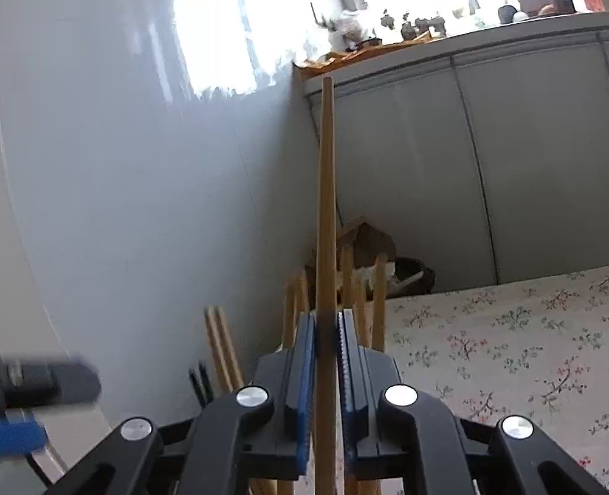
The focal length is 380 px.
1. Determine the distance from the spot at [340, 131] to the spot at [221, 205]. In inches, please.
18.4 inches
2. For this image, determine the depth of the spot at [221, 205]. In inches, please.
24.9 inches
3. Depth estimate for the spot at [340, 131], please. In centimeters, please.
96.0 centimeters
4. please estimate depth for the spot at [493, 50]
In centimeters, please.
71.7 centimeters
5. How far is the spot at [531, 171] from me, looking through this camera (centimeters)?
77.1 centimeters
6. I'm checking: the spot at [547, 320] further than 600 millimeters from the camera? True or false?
false
